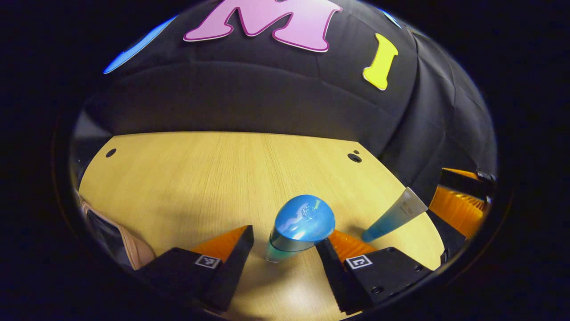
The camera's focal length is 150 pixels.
Can you estimate how far the wooden table seen at <200, 178> is from the spot at <270, 61>? No need to be exact. Reply in plain English.
Estimated: 14 inches.

Which of the two, the rounded blue cap seen at <303, 222> or the blue-to-white tube seen at <394, 216>, is further from the camera? Reply in plain English.
Probably the blue-to-white tube.

Can you tell how far the spot at <257, 191> is from the camera? No need to be exact. Reply in plain English.
It's roughly 12 inches from the lens.

From the camera's point of view, which is nearer: the spot at <385, 229> or the wooden table seen at <200, 178>? Reply in plain English.
Closer: the spot at <385, 229>

Which object, the spot at <295, 200> or the spot at <387, 82>, has more distance to the camera? Reply in plain English.
I think the spot at <387, 82>.

How far off is the spot at <270, 61> from whoever took this picture? No need to be exact. Reply in plain English.
The depth is 11 inches.

